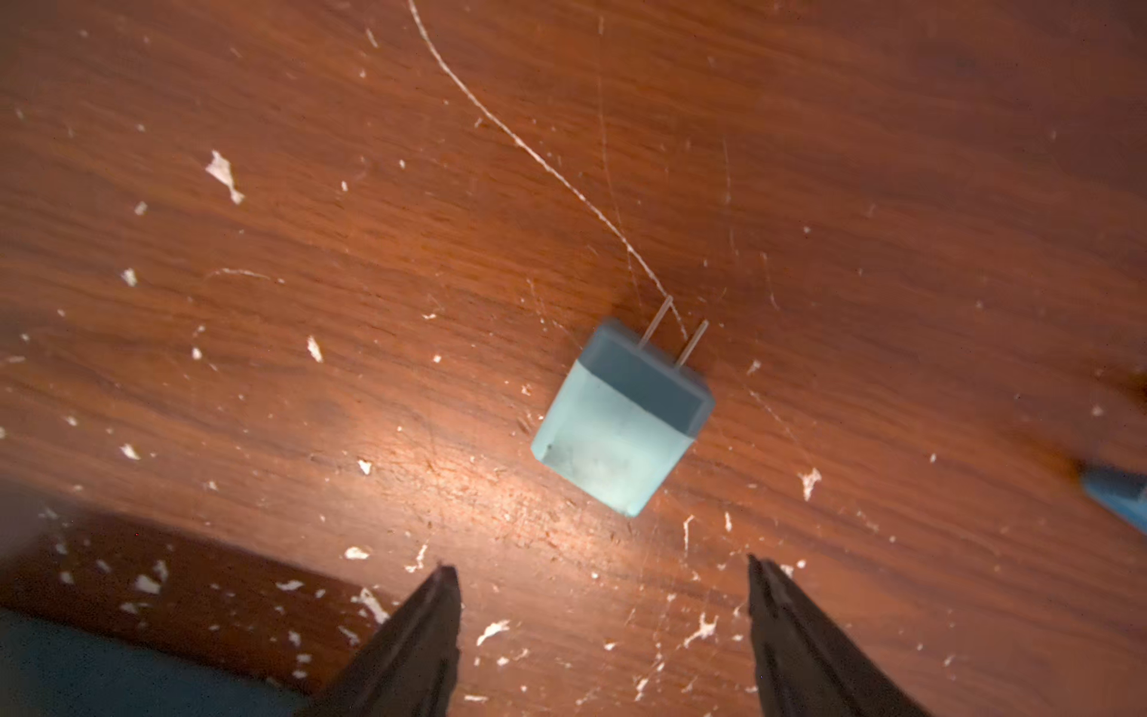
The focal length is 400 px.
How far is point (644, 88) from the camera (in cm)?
12.6
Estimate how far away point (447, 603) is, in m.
0.084
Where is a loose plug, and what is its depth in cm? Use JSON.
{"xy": [620, 422], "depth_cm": 11.9}
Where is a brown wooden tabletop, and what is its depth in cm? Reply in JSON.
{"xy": [309, 248], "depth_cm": 14.2}
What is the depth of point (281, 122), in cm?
13.4
